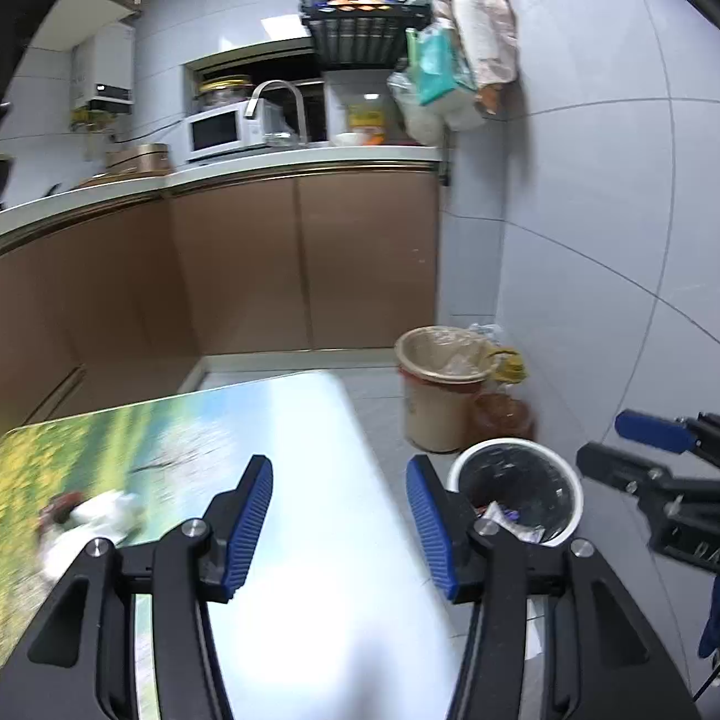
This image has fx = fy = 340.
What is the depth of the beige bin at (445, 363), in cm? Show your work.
True size ~ 35.9 cm
Edges: (444, 326), (444, 452)
Size in the image = 452 - 326 = 126 px
Distance = focal length * true size / size in the image = 340 * 35.9 / 126 = 96.9 cm
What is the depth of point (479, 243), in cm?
86.8
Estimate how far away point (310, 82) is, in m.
1.336
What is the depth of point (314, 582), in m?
0.221
